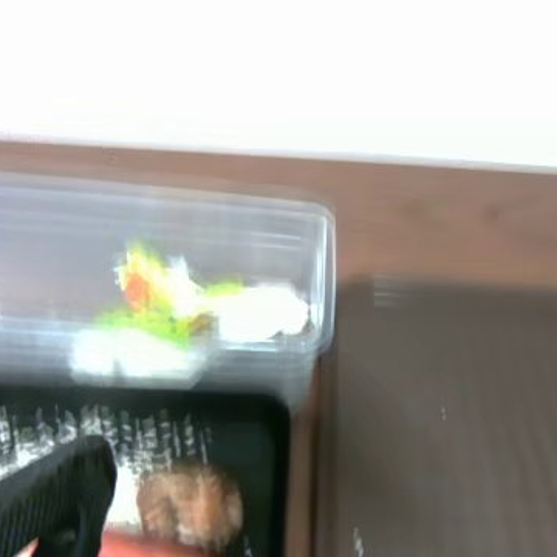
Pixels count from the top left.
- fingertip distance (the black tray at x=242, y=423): 11.2 inches.
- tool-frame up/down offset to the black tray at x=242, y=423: 7.0 inches down.
